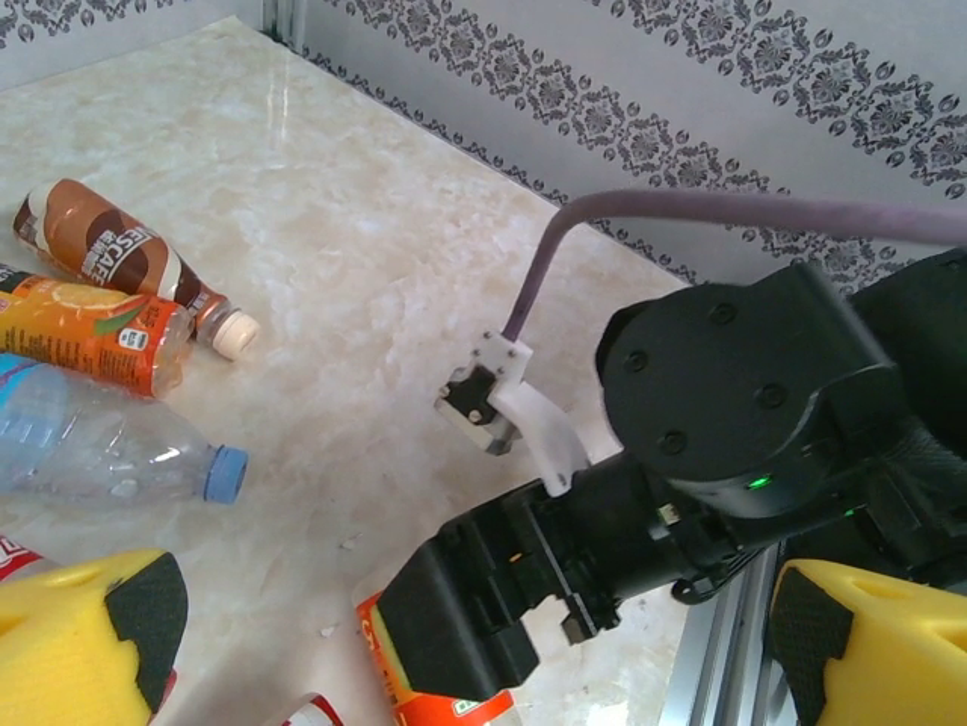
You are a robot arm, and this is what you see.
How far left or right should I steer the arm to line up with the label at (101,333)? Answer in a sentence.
The lateral shift required before the jaws line up with the label at (101,333) is 21.6 cm to the left.
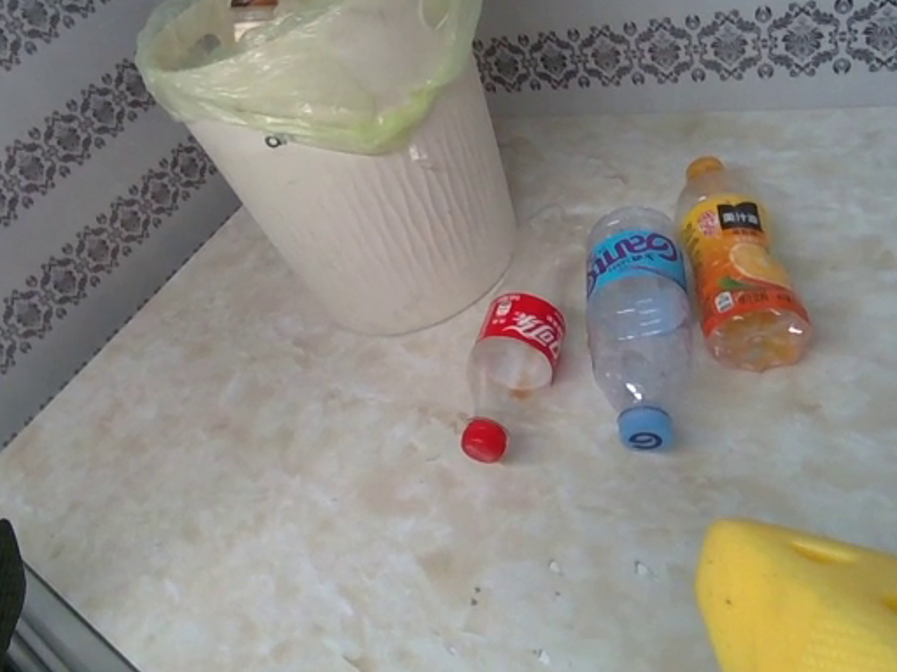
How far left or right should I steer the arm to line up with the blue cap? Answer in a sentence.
The lateral shift required before the jaws line up with the blue cap is 18.0 cm to the right.
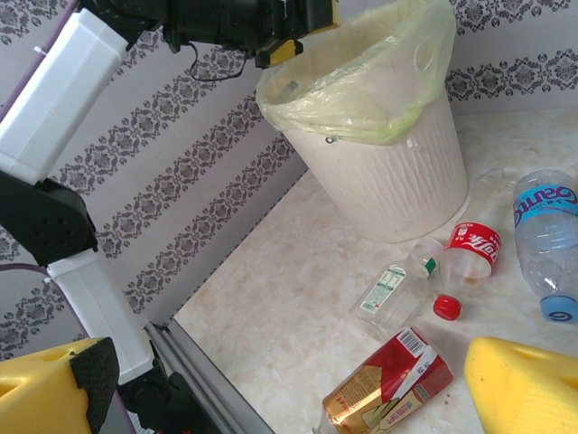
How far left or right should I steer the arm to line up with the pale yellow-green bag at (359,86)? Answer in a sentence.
The lateral shift required before the jaws line up with the pale yellow-green bag is 8.2 cm to the right.
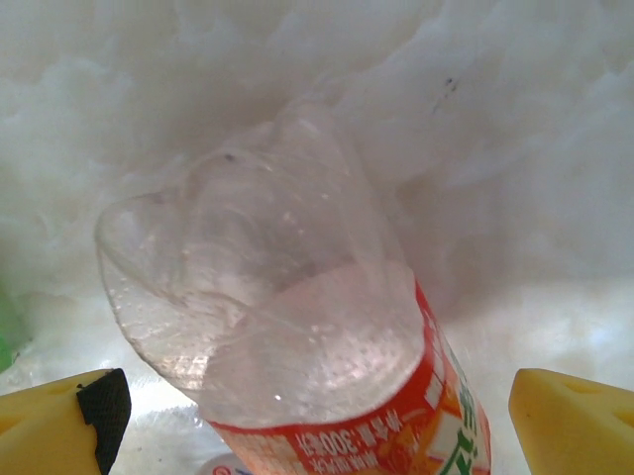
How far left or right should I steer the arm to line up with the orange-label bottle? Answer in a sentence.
The lateral shift required before the jaws line up with the orange-label bottle is 2.4 cm to the right.
